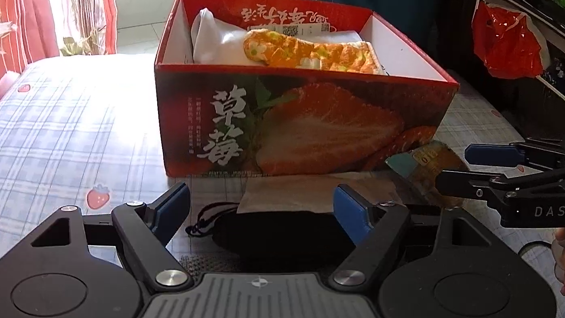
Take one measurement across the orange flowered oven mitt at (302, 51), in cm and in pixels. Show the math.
True span ≈ 17.0 cm
Endpoints: (243, 44), (378, 61)
Span in pixels = √((378 − 243)² + (61 − 44)²) = 136 px
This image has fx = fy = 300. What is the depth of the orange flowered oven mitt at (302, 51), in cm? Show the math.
Depth = focal length × true span ÷ span in pixels = 300 × 17.0 ÷ 136 = 37.5 cm
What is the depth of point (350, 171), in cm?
32.9
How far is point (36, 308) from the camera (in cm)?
4.0
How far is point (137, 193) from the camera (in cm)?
27.3
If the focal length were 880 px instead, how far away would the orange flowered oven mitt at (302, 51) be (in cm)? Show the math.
Depth = focal length × true span ÷ span in pixels = 880 × 17.0 ÷ 136 = 110.0 cm
